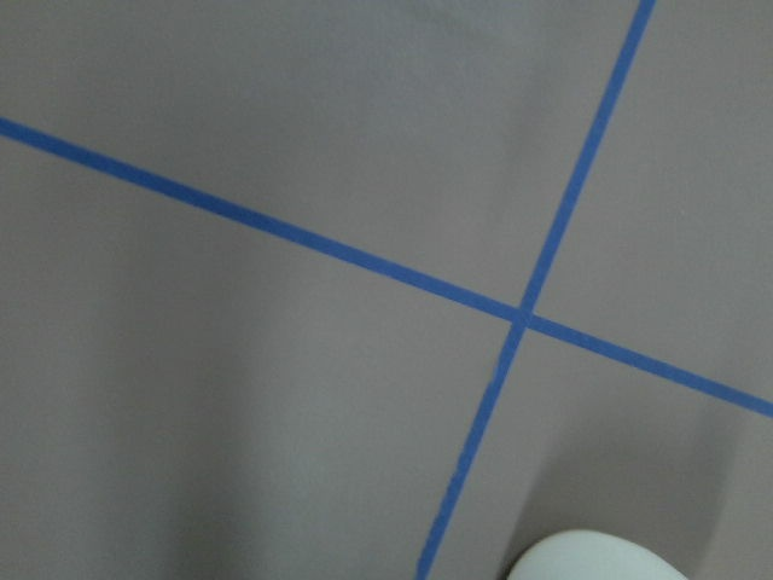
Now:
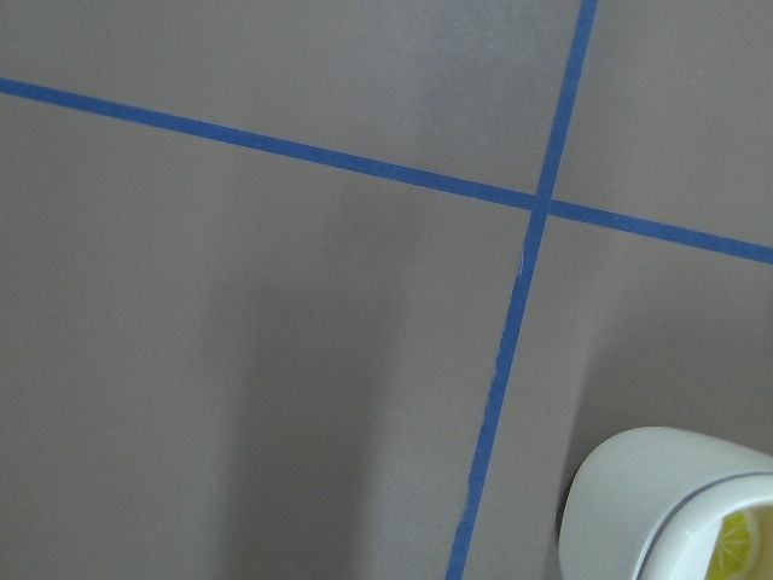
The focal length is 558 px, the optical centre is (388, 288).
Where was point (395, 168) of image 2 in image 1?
[388, 262]
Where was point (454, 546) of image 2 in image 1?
out of view
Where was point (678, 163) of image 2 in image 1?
[648, 295]
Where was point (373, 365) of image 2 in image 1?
[341, 453]
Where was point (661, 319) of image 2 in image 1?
[608, 435]
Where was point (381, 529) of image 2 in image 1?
out of view
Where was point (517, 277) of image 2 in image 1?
[489, 383]
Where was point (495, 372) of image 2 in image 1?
[456, 470]
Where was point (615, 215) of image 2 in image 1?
[586, 336]
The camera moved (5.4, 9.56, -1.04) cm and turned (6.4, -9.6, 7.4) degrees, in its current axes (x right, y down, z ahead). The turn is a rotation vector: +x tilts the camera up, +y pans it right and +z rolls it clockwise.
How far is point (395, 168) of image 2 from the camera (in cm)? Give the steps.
Match in image 1: (388, 262)
Lens distortion: small
Without the rotation = (388, 262) rotated by (-6.4, 9.6, -7.4) degrees = (483, 319)
Disparity in y = 319 - 168 = 151 px
Pixels from centre = 319 - 288 = 31 px
Depth = (focal length × move down - pixels from centre × move ahead) / disparity = (558 × 9.56 - 31 × (-1.04)) / 151 = (5334.48 - (-32.24)) / 151 = 5366.72 / 151 = 35.5 cm
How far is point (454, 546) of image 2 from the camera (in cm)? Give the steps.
Match in image 1: out of view, so can't triangulate
Estimated depth ≈ 34.8 cm
